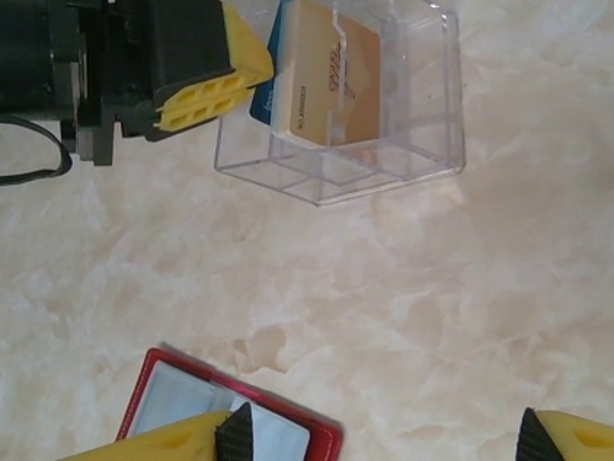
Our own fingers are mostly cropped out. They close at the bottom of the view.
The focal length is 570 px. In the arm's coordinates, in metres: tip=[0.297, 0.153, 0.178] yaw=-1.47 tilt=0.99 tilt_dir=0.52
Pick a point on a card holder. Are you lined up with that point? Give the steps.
Card holder: pixel (285, 451)
Where the gripper would land if lowered straight down: (602, 458)
Error right in the picture ≈ -0.151 m
Error up in the picture ≈ 0.005 m
Picture right, in the arm's axes = (cos(yaw), sin(yaw)) = (cos(-1.47), sin(-1.47)) = (0.101, -0.995)
Picture up, in the arm's axes = (-sin(yaw), cos(yaw)) = (0.995, 0.101)
Move = error right × picture right + error up × picture up = -0.151 × (0.101, -0.995) + 0.005 × (0.995, 0.101) = (-0.010, 0.151) m
New position = tip + move = (0.297, 0.153) + (-0.010, 0.151) = (0.287, 0.304) m
Length of the move = √((-0.010)² + 0.151²) = 0.151 m
Lined up (within 0.02 m)? 0.151 ≥ 0.02, so no
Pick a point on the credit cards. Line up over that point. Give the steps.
Credit cards: pixel (329, 86)
Where the gripper would land if lowered straight down: (602, 458)
Error right in the picture ≈ -0.092 m
Error up in the picture ≈ 0.173 m
Picture right, in the arm's axes = (cos(yaw), sin(yaw)) = (cos(-1.47), sin(-1.47)) = (0.101, -0.995)
Picture up, in the arm's axes = (-sin(yaw), cos(yaw)) = (0.995, 0.101)
Move = error right × picture right + error up × picture up = -0.092 × (0.101, -0.995) + 0.173 × (0.995, 0.101) = (0.163, 0.109) m
New position = tip + move = (0.297, 0.153) + (0.163, 0.109) = (0.460, 0.262) m
Length of the move = √(0.163² + 0.109²) = 0.196 m
Lined up to begin with (within 0.02 m)? 0.196 ≥ 0.02, so no
